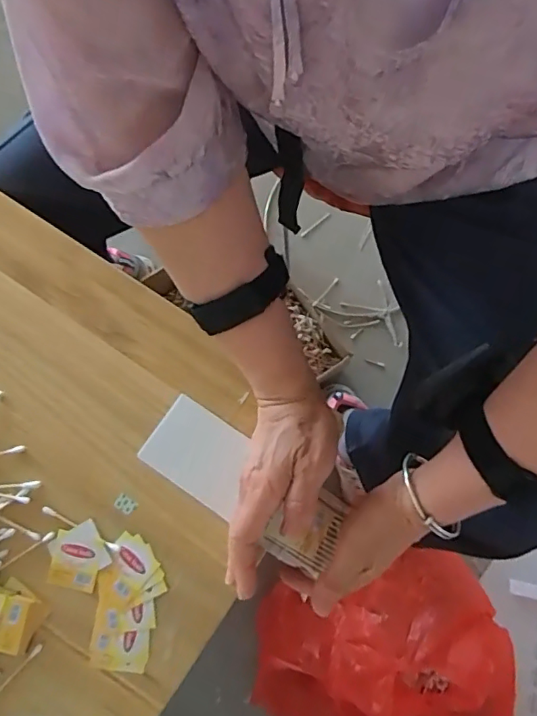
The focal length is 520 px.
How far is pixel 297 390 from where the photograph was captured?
1.197 feet

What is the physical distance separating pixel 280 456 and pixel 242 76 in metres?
0.23

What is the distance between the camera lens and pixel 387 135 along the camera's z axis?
256mm

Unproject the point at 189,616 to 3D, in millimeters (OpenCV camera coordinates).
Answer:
(-62, 203, 410)

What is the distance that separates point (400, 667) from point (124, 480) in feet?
1.65

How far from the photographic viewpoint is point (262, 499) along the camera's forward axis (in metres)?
0.35

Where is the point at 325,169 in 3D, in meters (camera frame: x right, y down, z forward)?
(0.044, -0.145, 0.402)

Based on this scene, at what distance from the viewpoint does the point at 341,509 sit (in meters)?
0.42

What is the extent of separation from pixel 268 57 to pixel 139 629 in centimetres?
40.4

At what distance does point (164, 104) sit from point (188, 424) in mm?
247

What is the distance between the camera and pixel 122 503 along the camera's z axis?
0.43 metres

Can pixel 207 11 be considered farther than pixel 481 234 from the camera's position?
No

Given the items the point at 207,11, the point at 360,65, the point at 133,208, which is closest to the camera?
the point at 360,65

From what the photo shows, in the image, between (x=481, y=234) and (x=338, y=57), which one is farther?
(x=481, y=234)

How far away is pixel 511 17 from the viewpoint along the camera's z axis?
184mm

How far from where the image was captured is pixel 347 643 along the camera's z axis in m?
0.73

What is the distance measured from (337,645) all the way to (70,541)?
0.48 metres

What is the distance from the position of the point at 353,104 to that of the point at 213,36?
0.08 m

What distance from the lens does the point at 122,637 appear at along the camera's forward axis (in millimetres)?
411

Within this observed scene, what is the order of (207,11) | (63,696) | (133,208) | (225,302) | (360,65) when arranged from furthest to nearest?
1. (63,696)
2. (225,302)
3. (133,208)
4. (207,11)
5. (360,65)

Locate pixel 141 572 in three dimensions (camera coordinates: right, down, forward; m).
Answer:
(-0.102, 0.172, 0.418)

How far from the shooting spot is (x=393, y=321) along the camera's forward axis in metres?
0.93
